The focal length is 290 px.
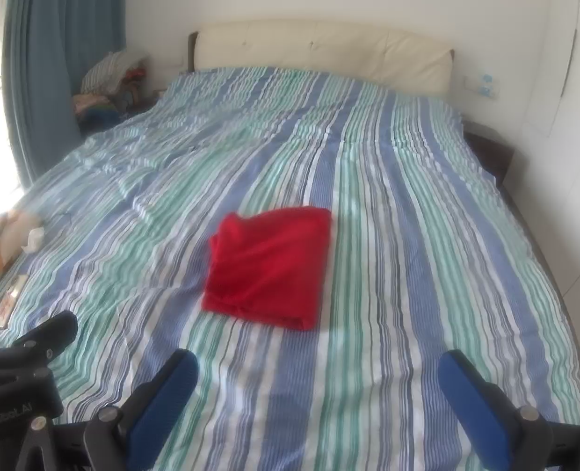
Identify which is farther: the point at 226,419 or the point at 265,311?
the point at 265,311

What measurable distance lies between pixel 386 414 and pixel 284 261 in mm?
290

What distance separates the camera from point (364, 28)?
54.02 inches

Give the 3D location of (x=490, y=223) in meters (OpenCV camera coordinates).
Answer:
(0.501, -0.044, 0.602)

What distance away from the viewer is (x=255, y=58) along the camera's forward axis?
160.8 centimetres

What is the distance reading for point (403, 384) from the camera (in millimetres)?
328

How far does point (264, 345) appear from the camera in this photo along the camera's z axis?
0.38 m

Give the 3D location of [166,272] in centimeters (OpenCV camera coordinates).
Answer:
(-22.9, 6.4, 49.7)

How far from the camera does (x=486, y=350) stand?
354mm

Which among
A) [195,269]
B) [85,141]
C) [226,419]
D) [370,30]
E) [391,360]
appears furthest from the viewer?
[370,30]

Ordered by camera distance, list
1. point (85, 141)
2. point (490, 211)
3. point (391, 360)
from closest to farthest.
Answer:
point (391, 360) → point (490, 211) → point (85, 141)

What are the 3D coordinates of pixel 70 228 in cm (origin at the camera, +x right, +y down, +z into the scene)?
(-59.1, -3.8, 61.0)

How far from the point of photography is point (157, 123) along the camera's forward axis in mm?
1289

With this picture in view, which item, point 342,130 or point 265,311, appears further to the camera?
point 342,130

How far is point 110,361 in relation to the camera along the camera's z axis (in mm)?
346

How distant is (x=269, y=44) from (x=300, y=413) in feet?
6.22

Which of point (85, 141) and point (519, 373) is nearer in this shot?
point (519, 373)

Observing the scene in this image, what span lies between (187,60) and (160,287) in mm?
2069

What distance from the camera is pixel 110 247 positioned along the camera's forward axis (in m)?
0.55

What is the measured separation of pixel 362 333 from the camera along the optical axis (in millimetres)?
397

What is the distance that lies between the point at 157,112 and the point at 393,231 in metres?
1.52

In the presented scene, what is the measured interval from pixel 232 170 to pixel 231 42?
1.37 m

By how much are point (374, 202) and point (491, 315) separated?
372mm
